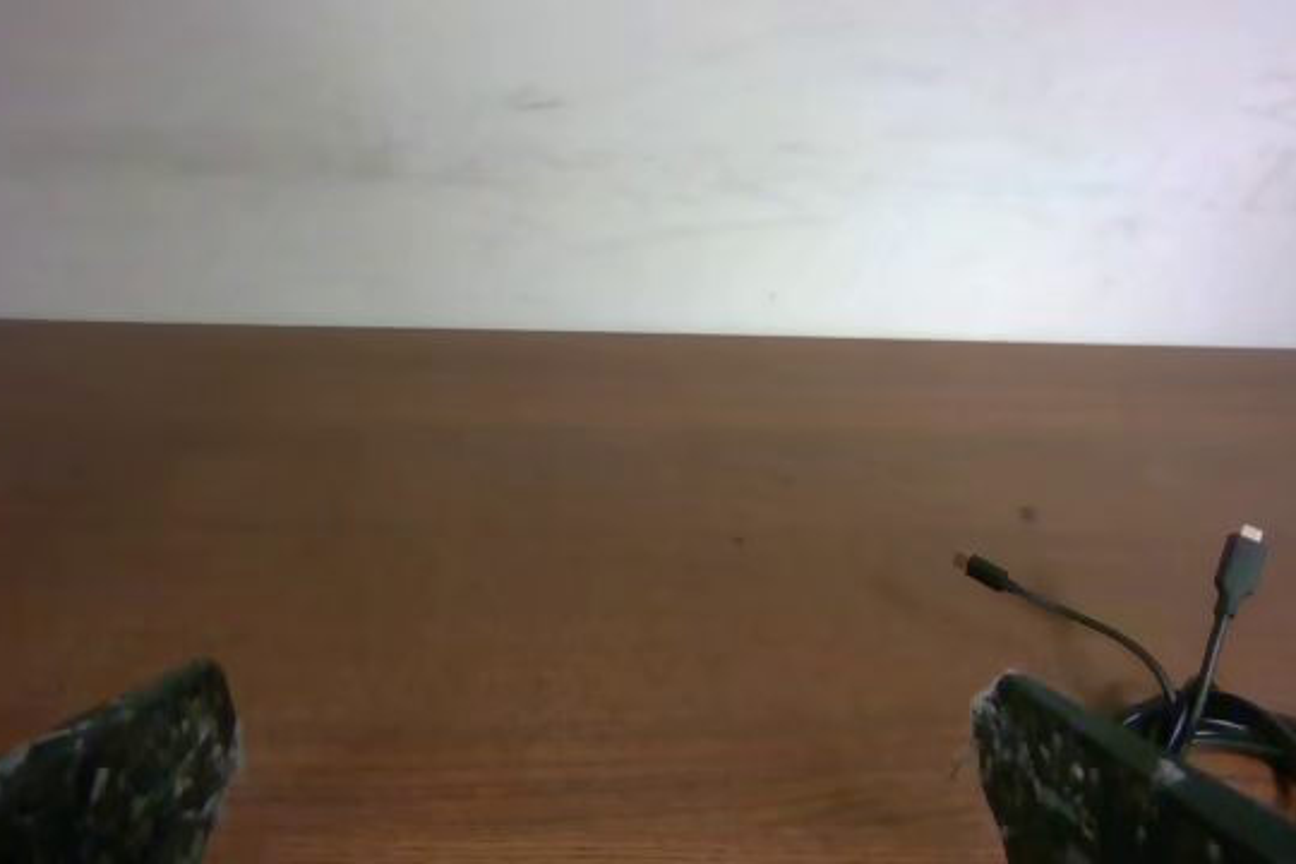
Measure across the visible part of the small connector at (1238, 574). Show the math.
Physical span ≈ 3.7 cm
Edges: (1228, 616), (1250, 527)
Apparent span = √((1250 − 1228)² + (616 − 527)²) = 92 px
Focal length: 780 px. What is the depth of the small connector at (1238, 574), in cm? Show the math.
Distance from the camera = focal length × physical span ÷ apparent span = 780 × 3.7 ÷ 92 = 31.4 cm
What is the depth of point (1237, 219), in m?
0.594
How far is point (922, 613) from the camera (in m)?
0.357
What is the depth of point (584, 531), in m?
0.399
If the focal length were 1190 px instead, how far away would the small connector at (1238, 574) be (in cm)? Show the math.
Distance from the camera = focal length × physical span ÷ apparent span = 1190 × 3.7 ÷ 92 = 47.9 cm
